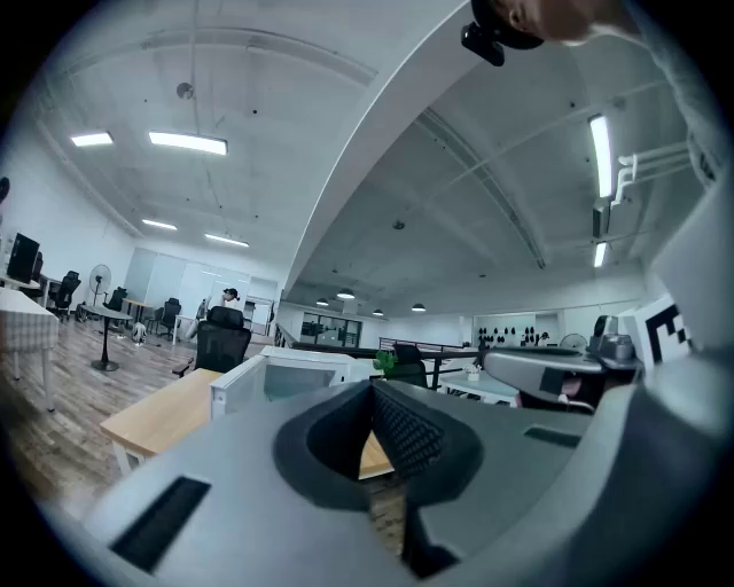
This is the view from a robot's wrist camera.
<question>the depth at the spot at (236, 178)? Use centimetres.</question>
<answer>217.8 cm</answer>
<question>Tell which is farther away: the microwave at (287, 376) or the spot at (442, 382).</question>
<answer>the spot at (442, 382)</answer>
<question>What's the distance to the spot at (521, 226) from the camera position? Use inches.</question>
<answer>93.5 in</answer>
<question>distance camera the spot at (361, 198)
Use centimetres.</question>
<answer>226.1 cm</answer>
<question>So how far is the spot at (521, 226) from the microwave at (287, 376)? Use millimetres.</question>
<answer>3855 mm</answer>
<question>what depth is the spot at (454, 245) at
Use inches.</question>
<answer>122.1 in</answer>
